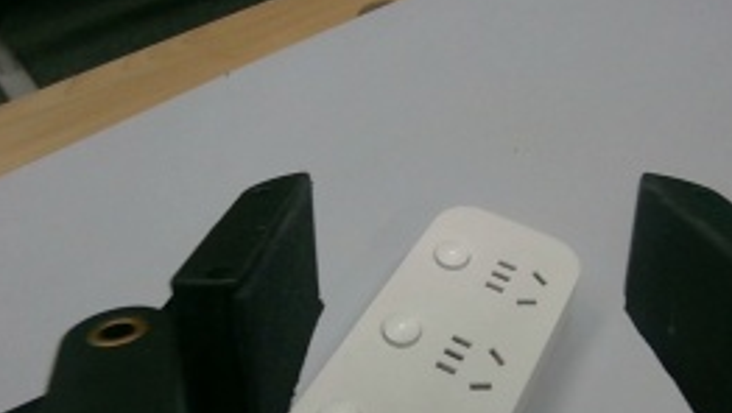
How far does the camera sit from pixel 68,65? The distance between the lens and pixel 68,65 is 68in.
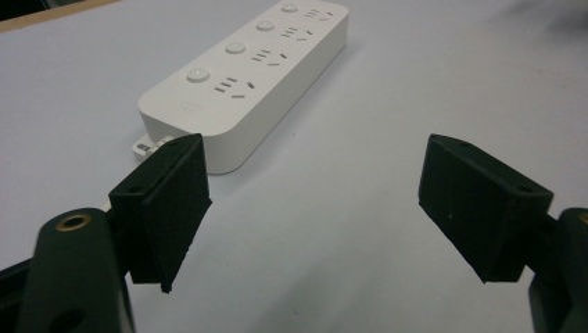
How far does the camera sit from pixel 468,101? The distance between the lens and pixel 468,101 is 9in.
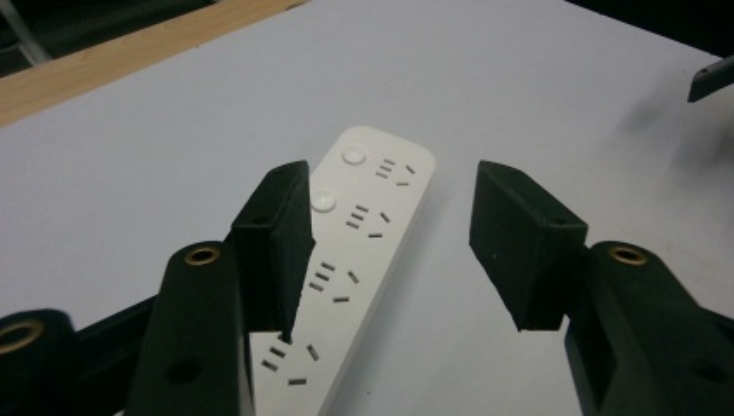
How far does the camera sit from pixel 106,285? The distance between the lens and pixel 106,285 is 8in.
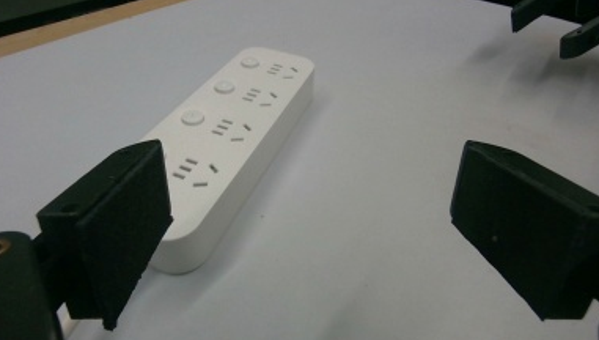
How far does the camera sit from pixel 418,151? The distance between the lens and pixel 418,151 is 10in.
